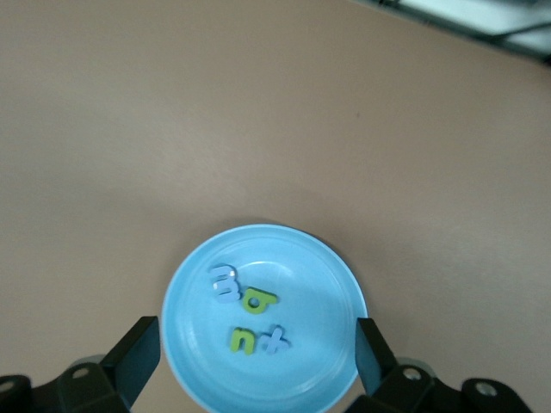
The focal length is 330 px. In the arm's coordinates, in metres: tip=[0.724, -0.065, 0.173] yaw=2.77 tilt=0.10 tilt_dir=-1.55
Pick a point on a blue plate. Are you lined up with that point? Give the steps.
Blue plate: at (264, 346)
Going straight down, the gripper lands at: (275, 272)
Gap right in the image ≈ -0.013 m
Gap up in the image ≈ -0.076 m
Image right, in the arm's axes = (cos(yaw), sin(yaw)) = (cos(2.77), sin(2.77)) = (-0.932, 0.363)
Image up, in the arm's axes = (-sin(yaw), cos(yaw)) = (-0.363, -0.932)
Move = gap right × image right + gap up × image up = -0.013 × (-0.932, 0.363) + (-0.076) × (-0.363, -0.932) = (0.040, 0.066) m
Goal = tip + move = (0.724, -0.065) + (0.040, 0.066) = (0.764, 0.001) m
Distance to move = √(0.040² + 0.066²) = 0.077 m
Lined up (within 0.02 m)? 0.077 ≥ 0.02, so no
